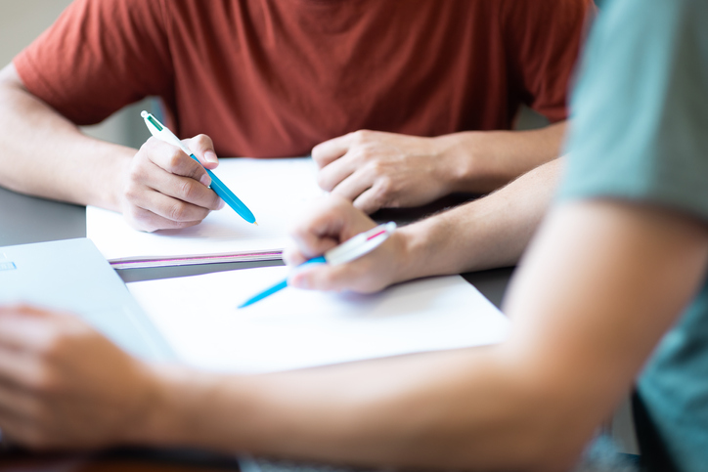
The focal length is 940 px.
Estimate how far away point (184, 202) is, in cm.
82.1
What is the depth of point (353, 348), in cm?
65.8
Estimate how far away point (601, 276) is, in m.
0.506
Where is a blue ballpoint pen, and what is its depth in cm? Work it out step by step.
Location: (338, 255)
Endpoints: (239, 306), (395, 226)
Size in the image = sqrt((395 - 239)**2 + (306 - 226)**2) = 175 px
Physical size ~ 13.3 cm
Depth = focal length * physical size / size in the image = 940 * 13.3 / 175 = 71.4 cm
